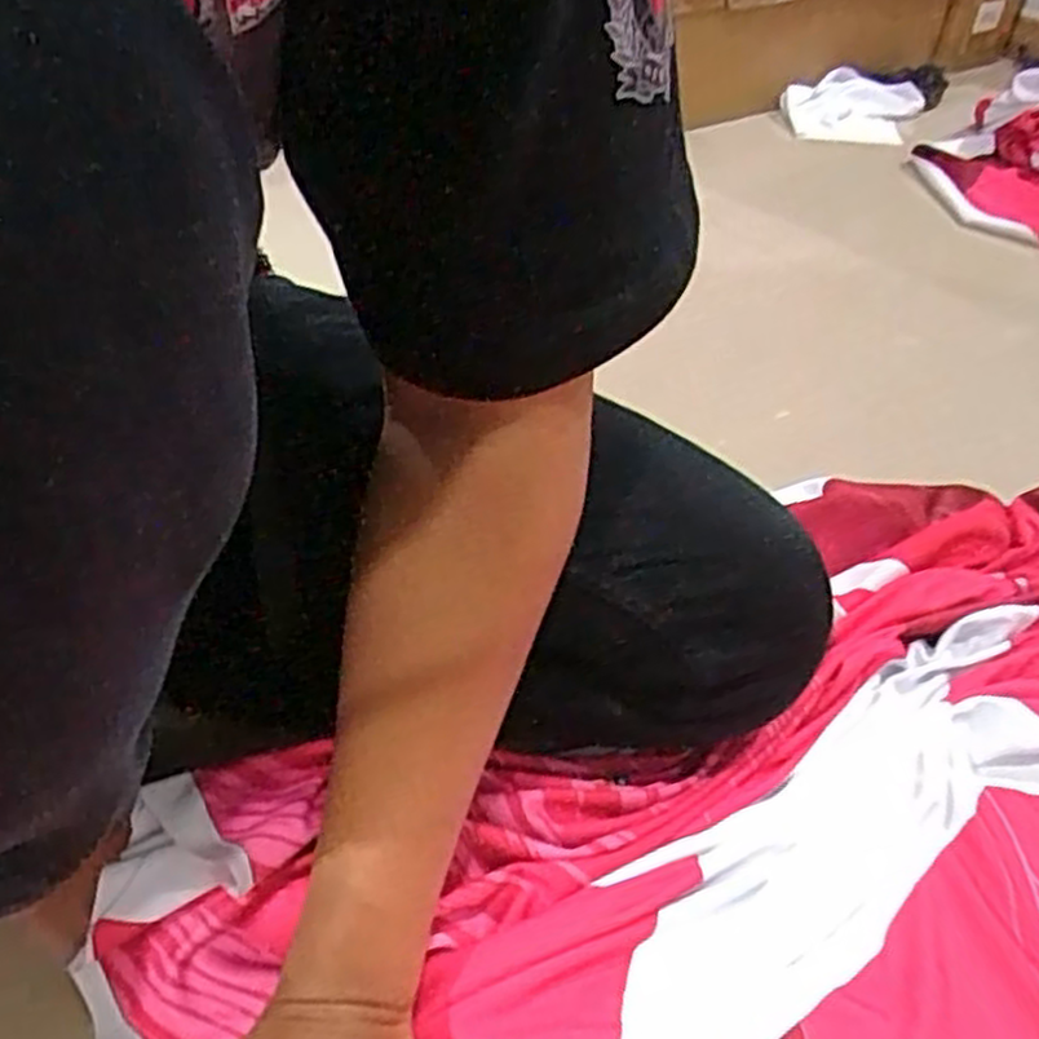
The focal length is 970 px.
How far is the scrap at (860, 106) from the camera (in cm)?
123.6
